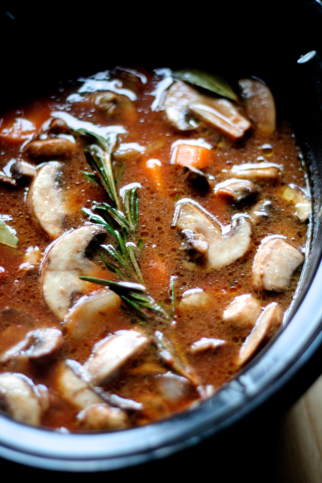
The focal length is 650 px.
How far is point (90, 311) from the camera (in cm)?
31.7
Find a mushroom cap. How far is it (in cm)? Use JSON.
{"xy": [69, 268], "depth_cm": 32.7}
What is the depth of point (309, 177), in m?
0.361
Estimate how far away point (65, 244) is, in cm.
33.0
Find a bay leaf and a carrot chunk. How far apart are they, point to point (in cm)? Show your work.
Bay leaf: at (206, 82), depth ≈ 39.0 cm
Carrot chunk: at (192, 156), depth ≈ 36.0 cm
Offset across the image ≈ 4.9 cm
Depth offset = 39.0 − 36.0 = 3.0 cm
Distance = √(offset across the image² + depth offset²) = √(4.9² + 3.0²) = 5.7 cm
